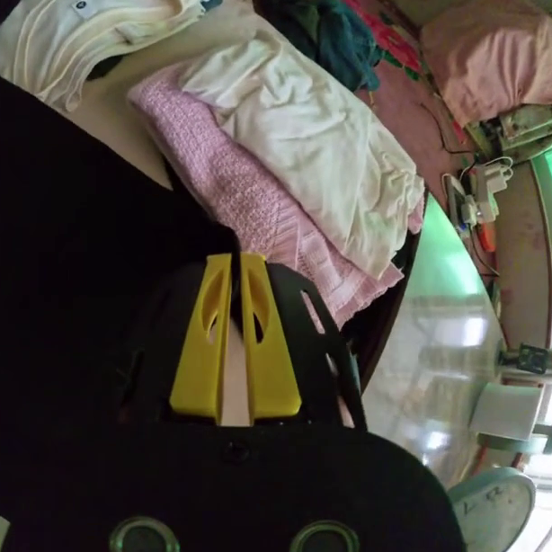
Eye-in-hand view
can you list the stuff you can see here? there are folded clothes, a pink knitted cloth, a cream garment, a black gripper with yellow fingers, a shiny floor, and some cables and a white plug or adapter.
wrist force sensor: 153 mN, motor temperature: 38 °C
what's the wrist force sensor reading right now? the wrist force sensor reads 153 mN.
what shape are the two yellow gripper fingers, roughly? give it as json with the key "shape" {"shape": "tapered wedge"}
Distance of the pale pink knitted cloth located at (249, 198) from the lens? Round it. Approx. 9 inches
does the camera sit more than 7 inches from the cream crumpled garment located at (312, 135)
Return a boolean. True
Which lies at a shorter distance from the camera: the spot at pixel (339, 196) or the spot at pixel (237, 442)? The spot at pixel (237, 442)
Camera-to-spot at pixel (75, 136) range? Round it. Approx. 7 inches
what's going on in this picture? a gripper is pointed at some folded clothes in a room, with a shiny floor and a few other household things off to the right.
